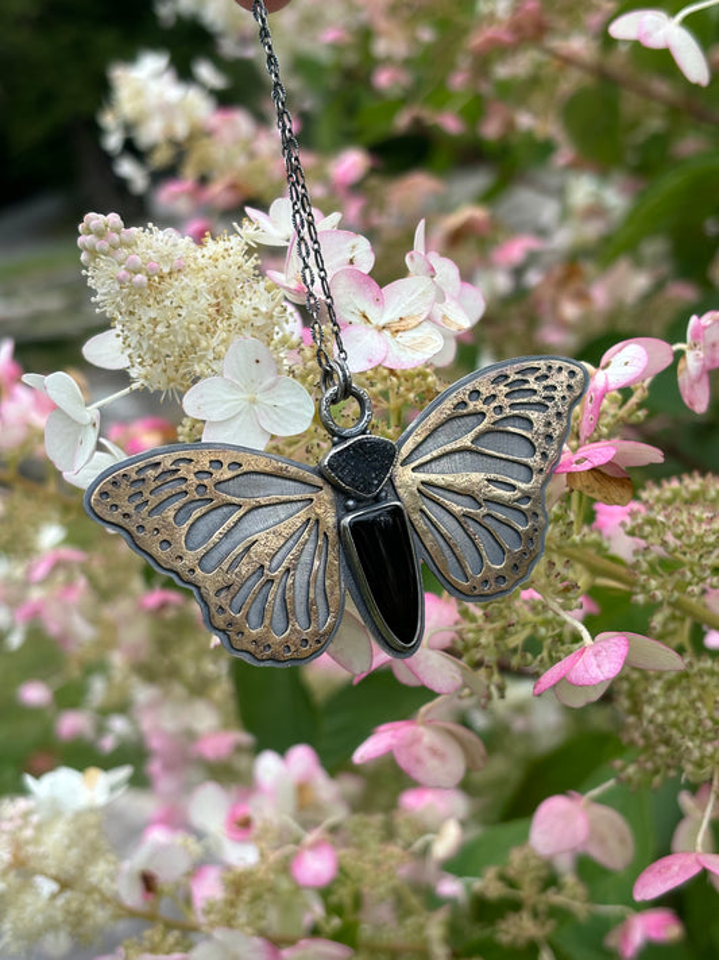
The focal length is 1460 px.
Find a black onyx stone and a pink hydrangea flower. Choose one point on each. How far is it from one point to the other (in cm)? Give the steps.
Black onyx stone: at (386, 571), depth ~ 23.9 cm
Pink hydrangea flower: at (603, 666), depth ~ 24.3 cm
Difference across the image ~ 4.0 cm
Depth difference = 24.3 - 23.9 = 0.4 cm
Distance = sqrt(difference across the image**2 + depth difference**2) = sqrt(4.0**2 + 0.4**2) = 4.0 cm
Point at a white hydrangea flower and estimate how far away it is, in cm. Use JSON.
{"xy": [250, 400], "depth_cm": 24.6}
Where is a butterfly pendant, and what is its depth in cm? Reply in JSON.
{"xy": [352, 515], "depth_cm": 23.8}
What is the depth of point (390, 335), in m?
0.26
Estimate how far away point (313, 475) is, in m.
0.24
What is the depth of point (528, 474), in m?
0.25
